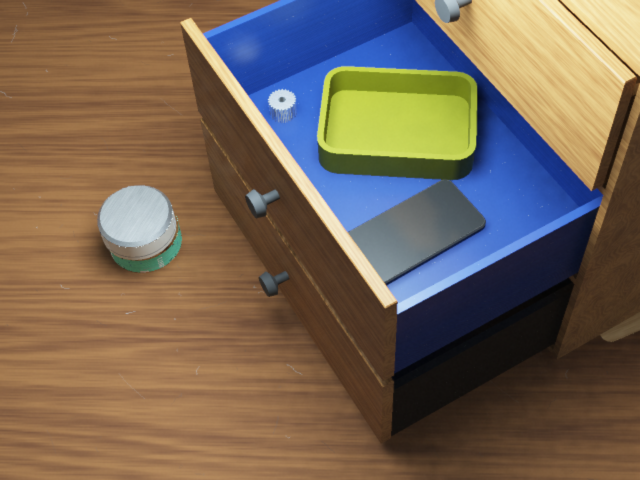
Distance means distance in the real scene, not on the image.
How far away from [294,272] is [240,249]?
16.5 cm

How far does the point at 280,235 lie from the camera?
3.409 ft

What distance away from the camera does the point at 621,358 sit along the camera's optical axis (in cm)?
110.7

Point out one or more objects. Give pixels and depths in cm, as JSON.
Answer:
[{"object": "can", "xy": [137, 222], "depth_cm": 114.4}, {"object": "gear", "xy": [282, 106], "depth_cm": 108.9}]

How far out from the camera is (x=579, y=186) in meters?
1.010

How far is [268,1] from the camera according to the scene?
1.433 metres

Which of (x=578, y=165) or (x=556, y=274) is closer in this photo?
(x=578, y=165)

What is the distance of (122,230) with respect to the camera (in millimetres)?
1139

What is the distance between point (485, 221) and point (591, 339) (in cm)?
21.1

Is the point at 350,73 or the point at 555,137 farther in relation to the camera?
the point at 350,73

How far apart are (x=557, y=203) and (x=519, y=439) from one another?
24.6 centimetres

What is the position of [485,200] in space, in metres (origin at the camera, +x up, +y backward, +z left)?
(0.040, -1.038, -0.167)

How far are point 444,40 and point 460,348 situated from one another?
0.353 metres

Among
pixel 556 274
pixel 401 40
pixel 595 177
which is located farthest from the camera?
pixel 401 40

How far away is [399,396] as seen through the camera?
986 millimetres

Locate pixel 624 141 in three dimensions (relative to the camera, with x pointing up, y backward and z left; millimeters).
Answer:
(77, -807, -239)

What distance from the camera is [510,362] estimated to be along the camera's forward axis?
42.56 inches

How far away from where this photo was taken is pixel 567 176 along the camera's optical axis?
1.022 metres
